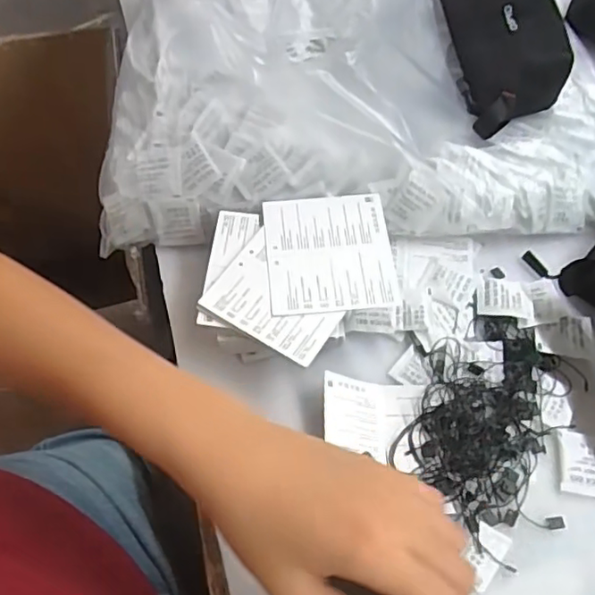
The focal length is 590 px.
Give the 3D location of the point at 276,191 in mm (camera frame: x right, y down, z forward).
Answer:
(-17, -82, 467)

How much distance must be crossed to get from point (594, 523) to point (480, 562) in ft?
0.275

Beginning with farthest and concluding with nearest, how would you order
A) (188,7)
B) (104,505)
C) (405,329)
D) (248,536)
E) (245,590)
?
(188,7) → (405,329) → (104,505) → (245,590) → (248,536)

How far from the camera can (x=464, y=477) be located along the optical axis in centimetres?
39.2

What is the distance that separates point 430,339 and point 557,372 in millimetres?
95

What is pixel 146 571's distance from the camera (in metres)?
0.382

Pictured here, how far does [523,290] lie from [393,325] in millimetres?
113

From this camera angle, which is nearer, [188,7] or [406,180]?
[406,180]

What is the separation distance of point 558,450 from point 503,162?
229 mm

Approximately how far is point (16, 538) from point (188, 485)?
0.383 ft

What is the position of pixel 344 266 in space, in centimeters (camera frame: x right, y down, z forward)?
(3.3, -2.2, 42.8)

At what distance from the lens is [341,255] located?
1.423ft

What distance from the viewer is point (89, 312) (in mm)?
317

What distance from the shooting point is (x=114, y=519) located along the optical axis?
40.2 centimetres

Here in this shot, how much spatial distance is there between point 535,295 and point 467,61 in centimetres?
24.6

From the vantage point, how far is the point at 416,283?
18.57 inches

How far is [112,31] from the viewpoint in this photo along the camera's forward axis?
2.990 ft

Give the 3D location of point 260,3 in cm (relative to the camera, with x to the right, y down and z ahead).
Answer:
(-3.5, -27.2, 56.5)

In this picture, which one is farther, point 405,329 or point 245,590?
point 405,329

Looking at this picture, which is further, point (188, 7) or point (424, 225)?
point (188, 7)

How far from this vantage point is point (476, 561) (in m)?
0.372

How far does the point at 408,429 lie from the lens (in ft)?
1.348

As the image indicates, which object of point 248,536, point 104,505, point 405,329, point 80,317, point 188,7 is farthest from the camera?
point 188,7
